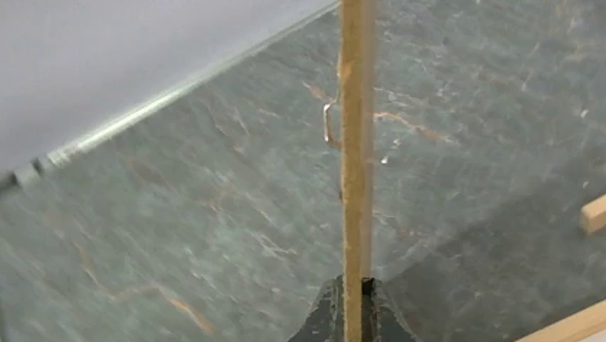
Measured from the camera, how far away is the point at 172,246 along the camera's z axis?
1.909 feet

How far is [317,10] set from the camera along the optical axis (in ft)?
2.433

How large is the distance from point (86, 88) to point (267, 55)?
219 millimetres

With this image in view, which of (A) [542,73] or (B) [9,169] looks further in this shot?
(B) [9,169]

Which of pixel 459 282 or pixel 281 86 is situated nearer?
pixel 459 282

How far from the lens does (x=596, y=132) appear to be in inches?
20.78

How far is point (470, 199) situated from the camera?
0.522 meters

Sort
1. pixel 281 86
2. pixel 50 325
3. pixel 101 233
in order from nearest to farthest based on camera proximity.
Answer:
1. pixel 50 325
2. pixel 101 233
3. pixel 281 86

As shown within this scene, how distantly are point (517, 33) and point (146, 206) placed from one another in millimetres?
412

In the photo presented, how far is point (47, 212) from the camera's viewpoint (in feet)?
2.153

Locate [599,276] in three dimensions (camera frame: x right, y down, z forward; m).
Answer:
(0.226, 0.080, 0.447)

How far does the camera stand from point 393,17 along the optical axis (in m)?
0.697

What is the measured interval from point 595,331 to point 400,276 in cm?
15.4

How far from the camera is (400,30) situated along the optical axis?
68.0 centimetres

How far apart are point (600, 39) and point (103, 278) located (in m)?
0.528

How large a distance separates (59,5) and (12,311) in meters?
0.318

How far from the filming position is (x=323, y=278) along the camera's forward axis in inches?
20.29

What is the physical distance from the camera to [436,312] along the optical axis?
46.7 cm

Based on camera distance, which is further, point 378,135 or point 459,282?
point 378,135

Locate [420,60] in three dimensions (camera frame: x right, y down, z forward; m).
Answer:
(0.123, -0.113, 0.643)

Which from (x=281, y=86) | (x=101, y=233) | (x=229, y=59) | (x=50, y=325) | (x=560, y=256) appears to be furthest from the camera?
(x=229, y=59)

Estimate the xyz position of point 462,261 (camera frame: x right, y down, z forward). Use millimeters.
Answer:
(130, 73, 488)

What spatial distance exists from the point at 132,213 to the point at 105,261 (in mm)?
54
